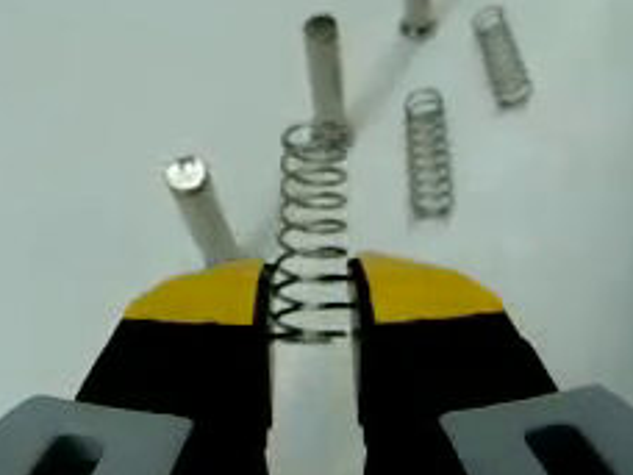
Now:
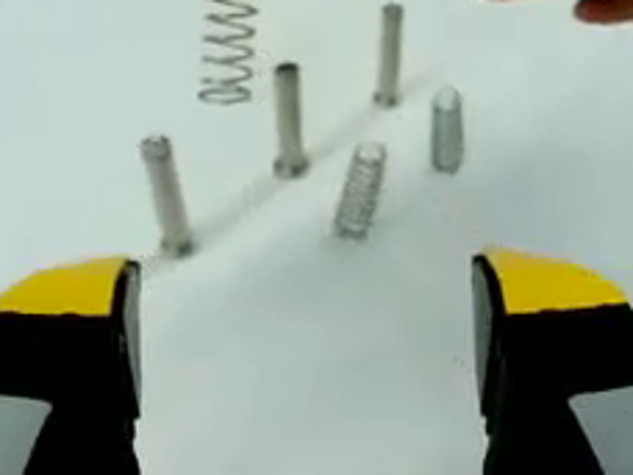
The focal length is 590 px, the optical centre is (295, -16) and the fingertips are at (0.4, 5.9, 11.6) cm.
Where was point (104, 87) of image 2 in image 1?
[81, 65]
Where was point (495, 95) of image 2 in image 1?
[540, 3]
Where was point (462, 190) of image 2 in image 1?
[537, 128]
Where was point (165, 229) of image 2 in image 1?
[209, 255]
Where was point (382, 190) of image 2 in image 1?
[449, 148]
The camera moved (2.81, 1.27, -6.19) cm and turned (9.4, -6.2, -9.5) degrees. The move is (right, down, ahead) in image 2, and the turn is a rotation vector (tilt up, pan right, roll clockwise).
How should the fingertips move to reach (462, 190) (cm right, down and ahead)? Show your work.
Match in image 1: (537, 128)
Lens distortion: large, but it has little effect on this depth
Without the rotation = (537, 128) rotated by (-9.4, 6.2, 9.5) degrees = (594, 296)
Parallax in x = 594 − 462 = 132 px
Pixels from centre = 594 − 295 = 299 px
Depth = (focal length × move right − pixels from centre × move ahead) / parallax = (590 × 2.81 − 299 × (-6.19)) / 132 = (1657.9 − (-1850.81)) / 132 = 3508.71 / 132 = 26.6 cm
Right of the camera ≈ 8.1 cm
Down from the camera ≈ 10.0 cm
Offset = (right, down, depth) − fingertips = (8.1, 10.0, 26.6) − (0.4, 5.9, 11.6) = (7.7, 4.1, 15.0) cm
If I closed now, would that point be between the fingertips? no
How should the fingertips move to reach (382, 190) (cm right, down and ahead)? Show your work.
Match in image 1: (449, 148)
Lens distortion: small
Without the rotation = (449, 148) rotated by (-9.4, 6.2, 9.5) degrees = (491, 298)
Parallax in x = 491 − 382 = 109 px
Pixels from centre = 491 − 295 = 196 px
Depth = (focal length × move right − pixels from centre × move ahead) / parallax = (590 × 2.81 − 196 × (-6.19)) / 109 = (1657.9 − (-1213.24)) / 109 = 2871.14 / 109 = 26.3 cm
Right of the camera ≈ 4.1 cm
Down from the camera ≈ 9.7 cm
Offset = (right, down, depth) − fingertips = (4.1, 9.7, 26.3) − (0.4, 5.9, 11.6) = (3.7, 3.8, 14.7) cm
If I closed now, would that point be between the fingertips? no
